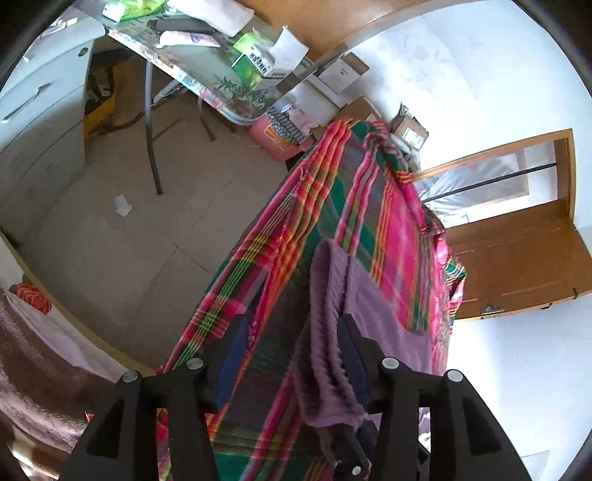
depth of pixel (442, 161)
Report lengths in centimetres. 119.4 centimetres
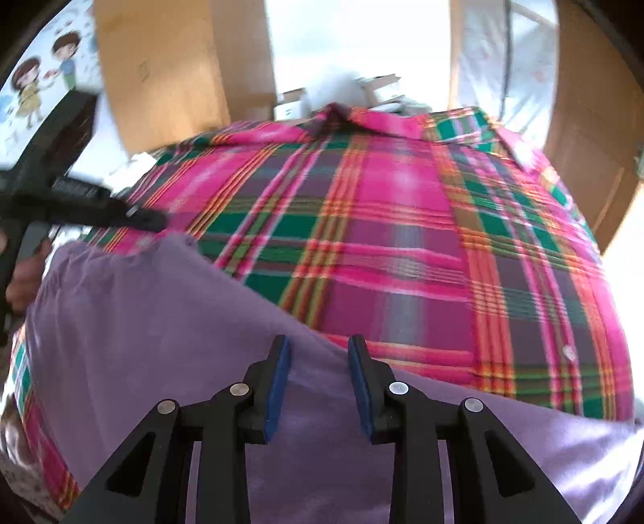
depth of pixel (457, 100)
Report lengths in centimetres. 91.2 centimetres
